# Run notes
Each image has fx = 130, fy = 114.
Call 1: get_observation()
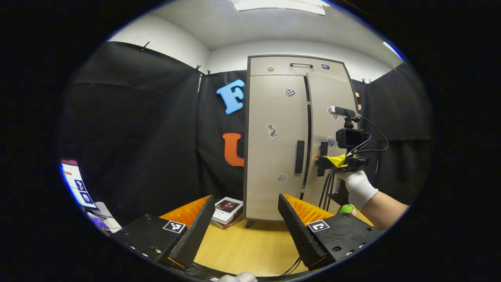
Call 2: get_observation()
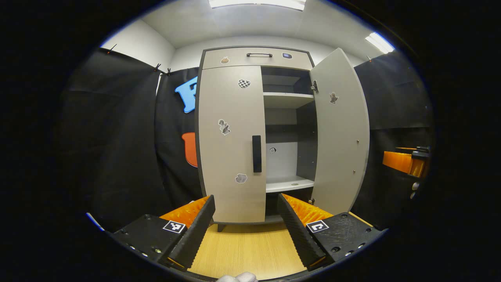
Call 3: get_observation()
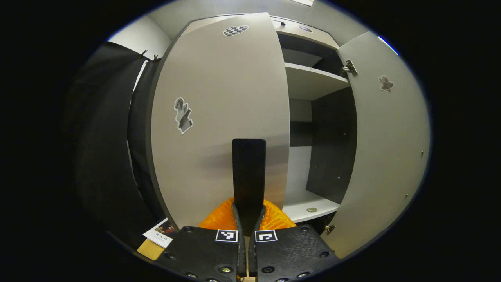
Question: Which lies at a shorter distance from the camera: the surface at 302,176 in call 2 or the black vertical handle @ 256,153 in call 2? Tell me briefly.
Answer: Should be the black vertical handle @ 256,153 in call 2.

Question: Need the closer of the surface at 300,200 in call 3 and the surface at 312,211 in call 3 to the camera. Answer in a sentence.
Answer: That's the surface at 312,211 in call 3.

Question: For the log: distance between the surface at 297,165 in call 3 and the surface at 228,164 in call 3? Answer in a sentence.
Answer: My estimate is 0.410 meters.

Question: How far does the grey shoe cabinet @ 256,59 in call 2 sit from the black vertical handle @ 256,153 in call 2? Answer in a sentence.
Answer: My estimate is 0.470 meters.

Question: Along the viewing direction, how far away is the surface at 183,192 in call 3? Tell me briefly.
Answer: Somewhere near 0.202 meters.

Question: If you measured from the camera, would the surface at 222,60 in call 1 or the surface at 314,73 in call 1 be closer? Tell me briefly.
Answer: Going with the surface at 314,73 in call 1.

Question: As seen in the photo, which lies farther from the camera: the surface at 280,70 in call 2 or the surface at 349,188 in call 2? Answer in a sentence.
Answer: The surface at 280,70 in call 2 is farther.

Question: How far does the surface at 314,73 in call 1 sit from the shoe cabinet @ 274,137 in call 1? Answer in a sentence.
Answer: They're about 0.410 meters apart.

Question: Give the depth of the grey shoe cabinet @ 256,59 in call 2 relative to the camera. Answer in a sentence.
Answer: The depth is 0.440 meters.

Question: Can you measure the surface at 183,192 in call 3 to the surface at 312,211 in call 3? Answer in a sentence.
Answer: I'd say 0.349 meters.

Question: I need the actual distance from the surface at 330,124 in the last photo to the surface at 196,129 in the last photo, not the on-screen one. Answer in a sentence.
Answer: I get 0.418 meters.

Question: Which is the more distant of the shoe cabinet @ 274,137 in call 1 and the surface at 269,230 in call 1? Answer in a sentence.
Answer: The surface at 269,230 in call 1 sits farther back.

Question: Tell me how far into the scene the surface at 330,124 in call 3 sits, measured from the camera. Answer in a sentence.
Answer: It's roughly 0.373 meters from the lens.

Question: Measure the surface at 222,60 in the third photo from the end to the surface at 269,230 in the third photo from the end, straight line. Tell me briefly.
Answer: Looks like 2.115 meters.

